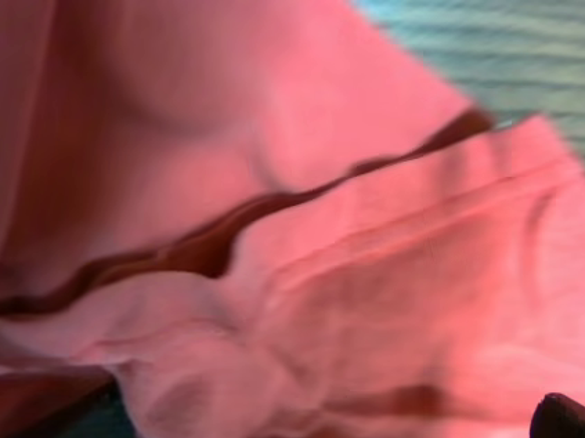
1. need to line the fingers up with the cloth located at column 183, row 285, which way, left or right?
left
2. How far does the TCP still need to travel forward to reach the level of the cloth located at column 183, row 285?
roughly 2.3 centimetres
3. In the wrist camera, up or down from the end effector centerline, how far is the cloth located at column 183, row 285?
up: 1.7 centimetres
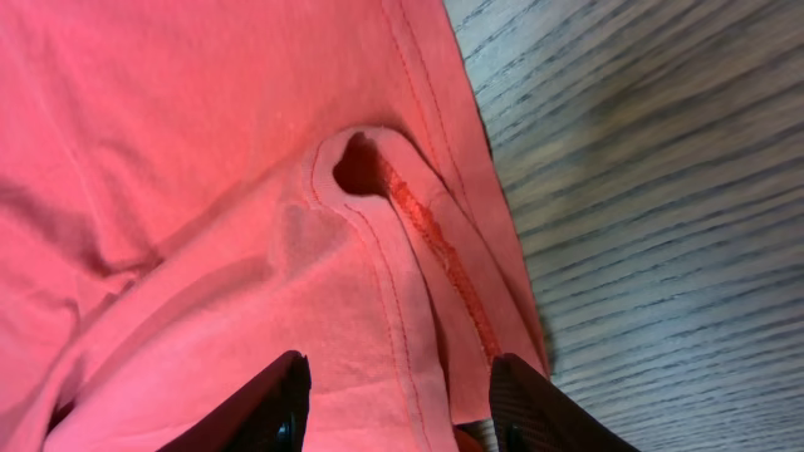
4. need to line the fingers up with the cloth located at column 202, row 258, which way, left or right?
left
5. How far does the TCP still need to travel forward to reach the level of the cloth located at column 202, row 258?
roughly 9.9 centimetres
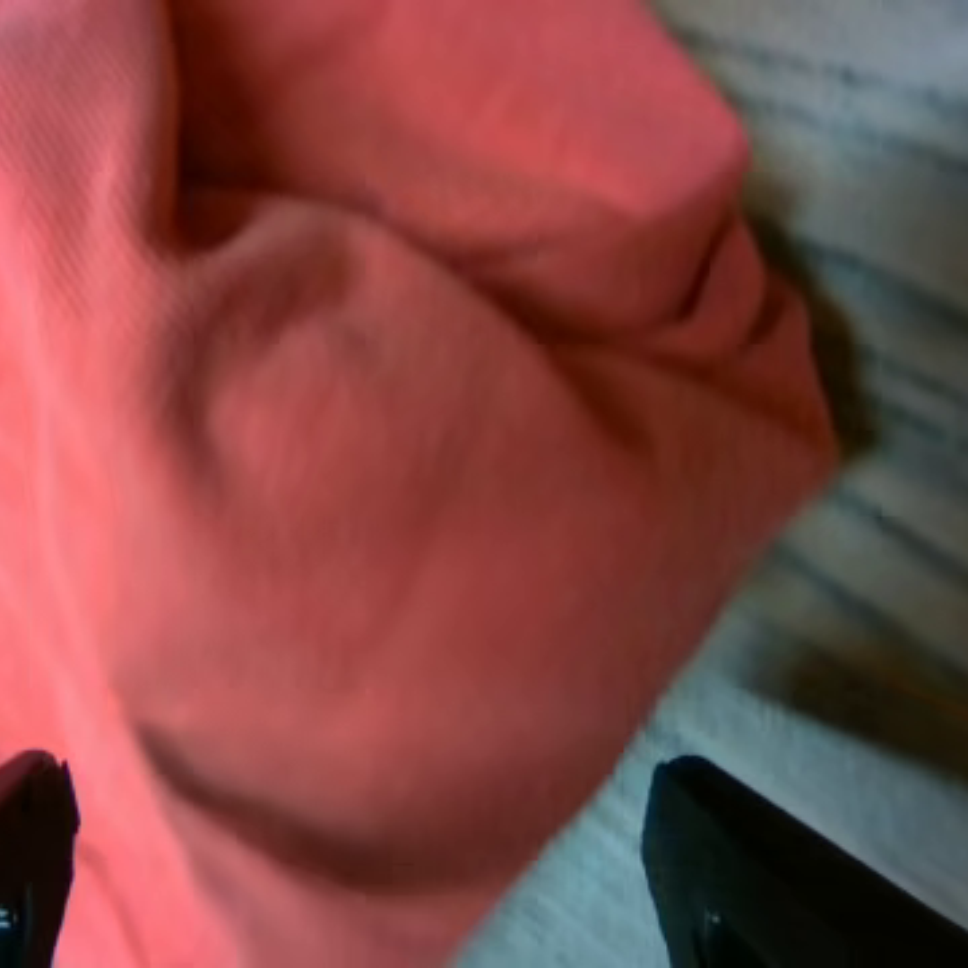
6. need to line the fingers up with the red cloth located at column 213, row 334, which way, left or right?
left
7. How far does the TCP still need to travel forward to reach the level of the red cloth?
roughly 1.7 centimetres
